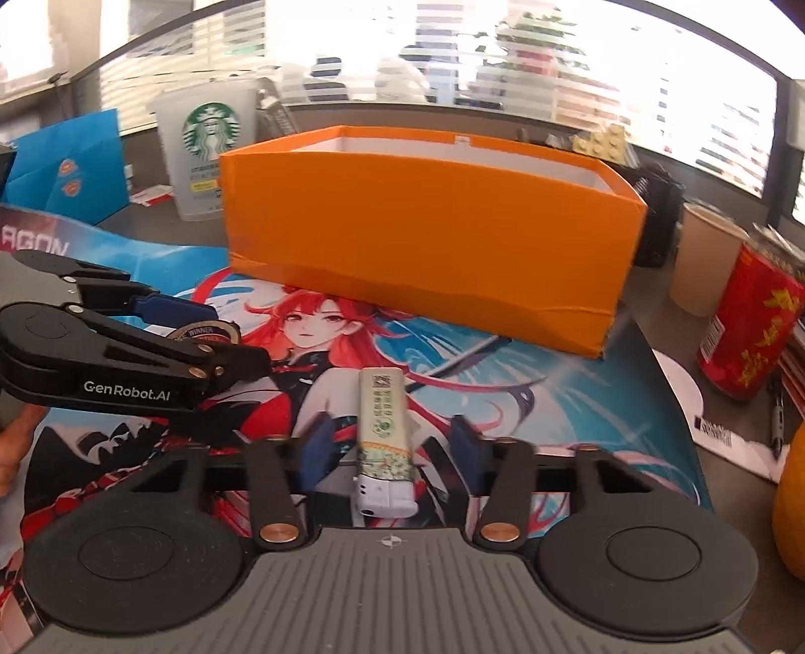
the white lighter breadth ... 2.1 cm
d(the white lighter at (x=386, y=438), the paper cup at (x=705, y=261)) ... 32.7 cm
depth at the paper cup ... 24.8 cm
